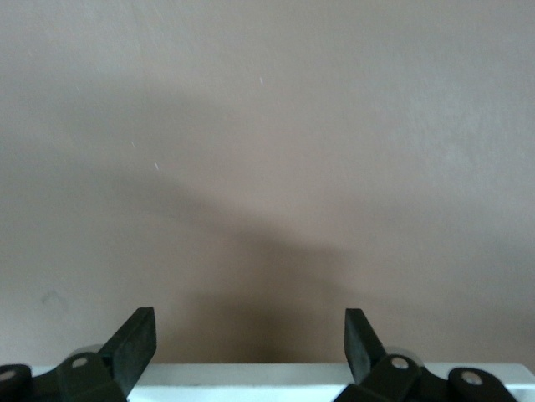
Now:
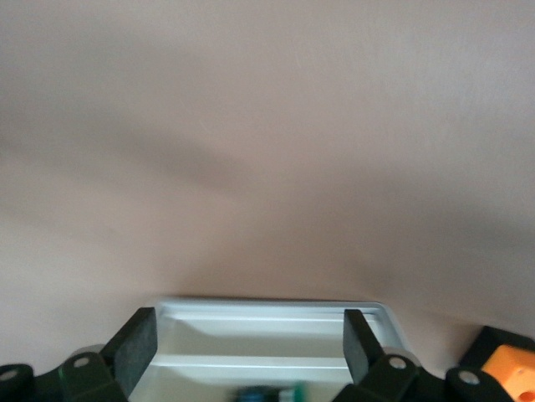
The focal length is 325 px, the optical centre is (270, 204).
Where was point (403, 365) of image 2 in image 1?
on the gripper
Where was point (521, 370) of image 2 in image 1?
out of view
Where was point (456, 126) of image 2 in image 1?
[464, 144]
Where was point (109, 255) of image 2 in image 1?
[46, 321]
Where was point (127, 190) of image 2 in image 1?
[64, 241]
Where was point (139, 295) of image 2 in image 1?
hidden
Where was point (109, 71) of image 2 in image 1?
[33, 99]
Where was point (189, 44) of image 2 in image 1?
[126, 63]
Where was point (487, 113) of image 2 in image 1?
[502, 126]
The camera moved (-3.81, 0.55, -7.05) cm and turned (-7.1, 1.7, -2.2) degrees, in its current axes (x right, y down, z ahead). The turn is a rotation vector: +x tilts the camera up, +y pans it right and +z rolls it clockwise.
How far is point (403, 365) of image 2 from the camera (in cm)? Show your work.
Match in image 1: it moves with the camera, so can't triangulate
Estimated depth ≈ 10.3 cm
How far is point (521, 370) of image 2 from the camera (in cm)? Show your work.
Match in image 1: out of view, so can't triangulate
Estimated depth ≈ 36.3 cm
